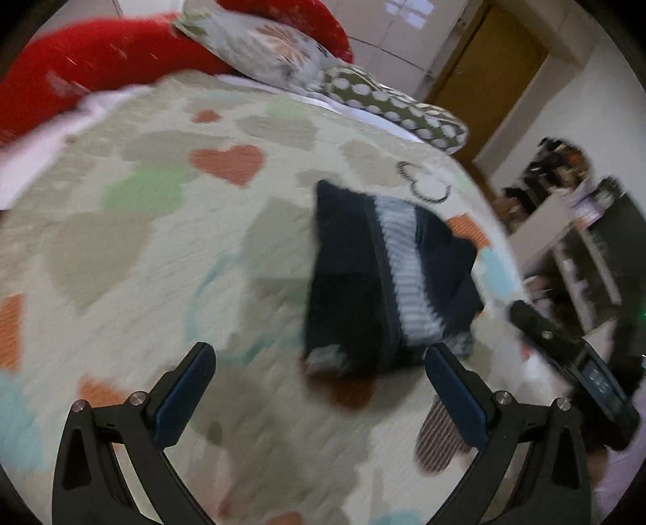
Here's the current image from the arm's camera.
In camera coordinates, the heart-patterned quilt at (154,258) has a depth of 16.4 cm.
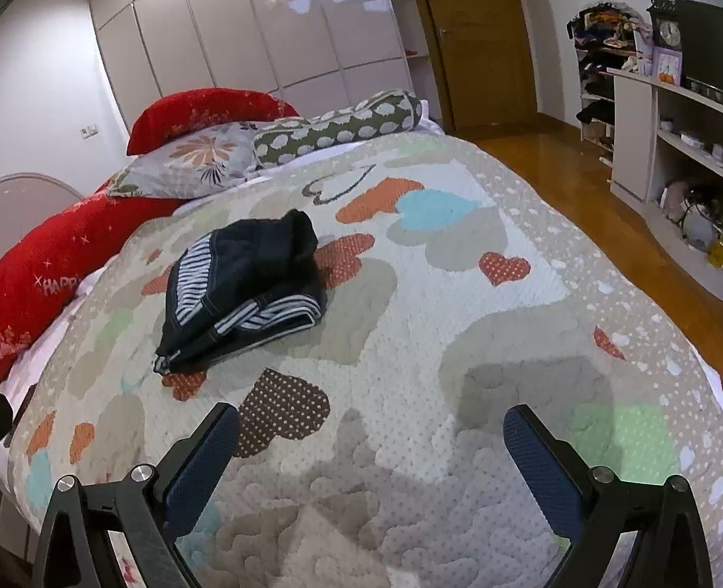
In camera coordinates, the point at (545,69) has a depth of 187.4 cm.
